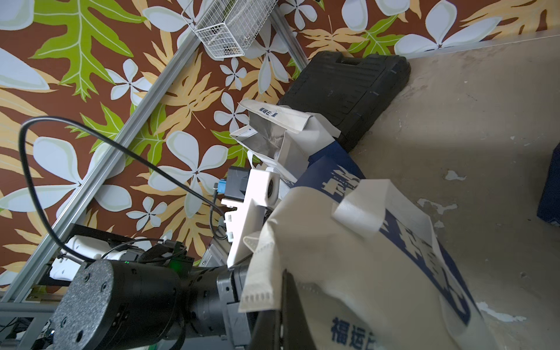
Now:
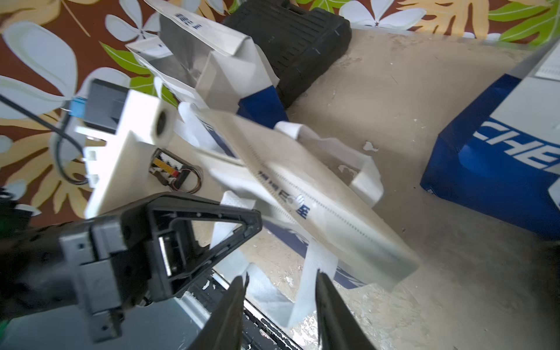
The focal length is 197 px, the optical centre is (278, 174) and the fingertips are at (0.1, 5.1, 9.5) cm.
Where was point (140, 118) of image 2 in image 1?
[257, 188]
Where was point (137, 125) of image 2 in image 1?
[256, 193]
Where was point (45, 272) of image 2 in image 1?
[205, 306]
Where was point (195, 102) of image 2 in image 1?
[277, 167]
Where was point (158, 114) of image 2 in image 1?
[269, 182]
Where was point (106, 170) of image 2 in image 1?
[238, 228]
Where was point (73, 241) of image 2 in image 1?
[223, 284]
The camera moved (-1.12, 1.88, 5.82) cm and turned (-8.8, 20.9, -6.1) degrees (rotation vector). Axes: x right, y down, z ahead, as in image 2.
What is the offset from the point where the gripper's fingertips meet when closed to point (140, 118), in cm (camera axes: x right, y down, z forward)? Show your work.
Same point in image 1: (257, 188)
Lens distortion: small, but non-square pixels can throw off triangulation
Depth by eye ≈ 13.4 cm
Right of the camera ≈ -9.5 cm
Down from the camera ≈ -3.6 cm
From the fingertips = (right, down, depth) - fingertips = (-9.5, -3.6, 13.4) - (0.1, 5.1, 9.5) = (-9.6, -8.7, 3.9) cm
If I closed now, would that point be between the fingertips? no
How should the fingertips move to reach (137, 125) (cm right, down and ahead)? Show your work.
Same point in image 1: (256, 193)
Lens distortion: small, but non-square pixels can throw off triangulation
Depth by eye ≈ 13.4 cm
Right of the camera ≈ -9.6 cm
Down from the camera ≈ -3.1 cm
From the fingertips = (right, down, depth) - fingertips = (-9.6, -3.1, 13.4) - (0.1, 5.1, 9.5) = (-9.7, -8.2, 3.9) cm
If I closed now, would that point be between the fingertips? no
